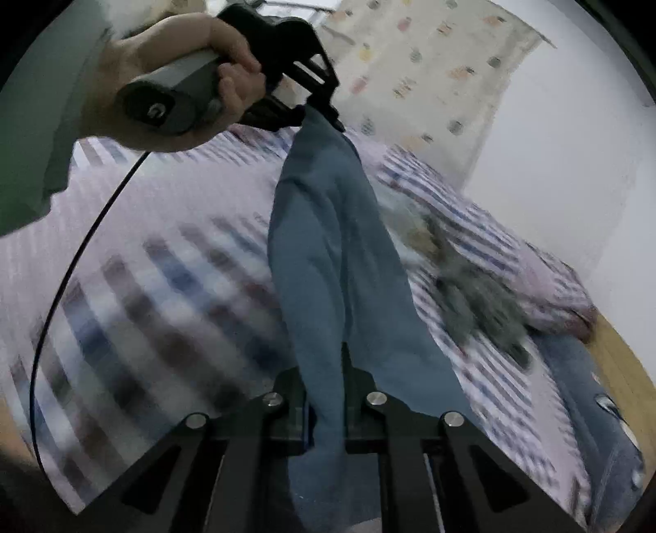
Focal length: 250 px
Operator: Find the distance between the point at (521, 407) and the camera. (in centimeters)
Robot: 35.2cm.
Operator: how far the point at (121, 248) from the point at (521, 407)
(in centimeters)
Robot: 67.6cm.
Operator: Find the real distance, not the image one, between the point at (436, 263) and the point at (507, 120). (in centimeters)
Robot: 106.6cm.
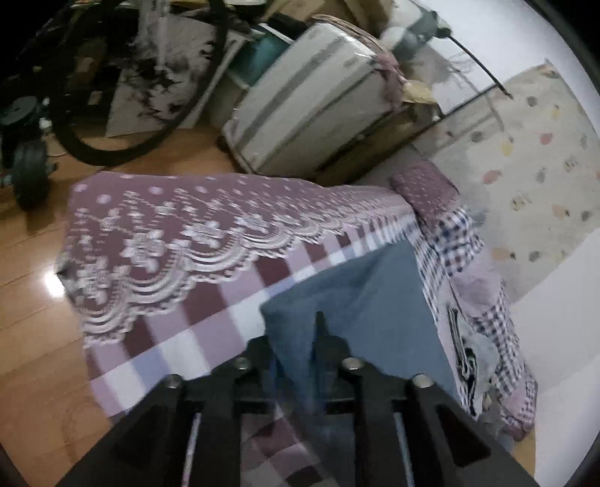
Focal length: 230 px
Operator: Find the distance between the point at (279, 128) and the camera. (in centimeters)
Robot: 72.7cm.
Operator: how far the point at (328, 349) from the point at (264, 156)
(in centimeters)
Robot: 83.7cm.
Operator: Find the real distance, not the image one, between the point at (242, 202) and the point at (279, 128). (in centimeters)
Robot: 69.1cm.
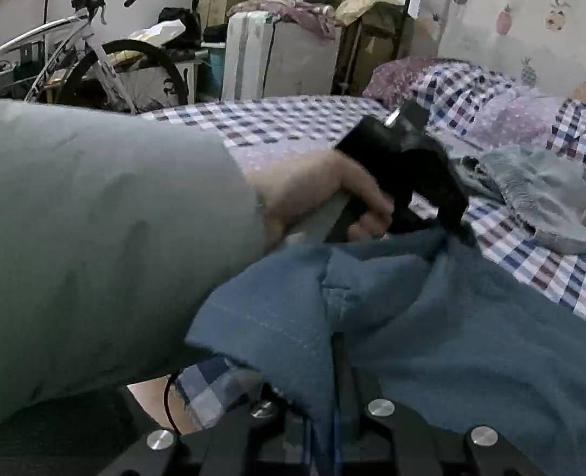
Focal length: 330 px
Operator: Find the distance between the point at (495, 186) and the camera. (in centimeters)
Robot: 53.1cm.
Operator: how far the point at (405, 138) from the point at (332, 100)
(in centimeters)
Robot: 73.6cm.
Operator: Find the real distance, not the image one, between the point at (412, 84) and the point at (341, 384). (in centimeters)
Robot: 104.3cm.
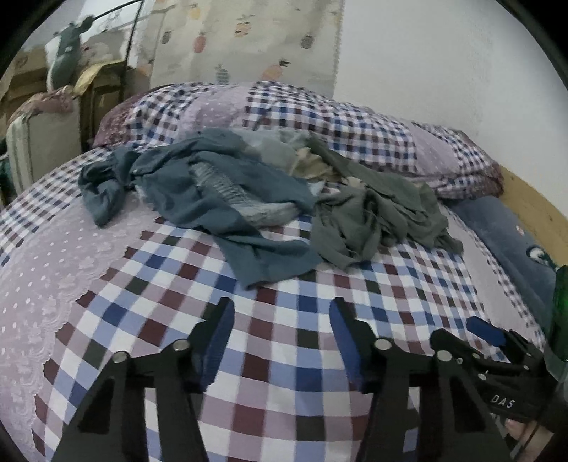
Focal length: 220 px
Operator: Find the distance between the point at (346, 188) and the camera. (in centimeters)
Robot: 40.9cm.
Operator: how far the point at (346, 188) from the point at (208, 192)
(in centimeters)
Robot: 25.9cm.
Operator: Find the real distance, not the image one, between the point at (440, 132) and the point at (103, 306). (in centimeters)
Robot: 128.0cm.
